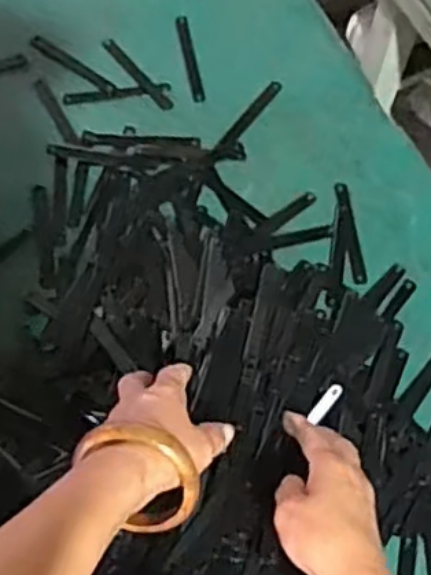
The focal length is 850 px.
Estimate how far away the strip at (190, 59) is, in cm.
82.3
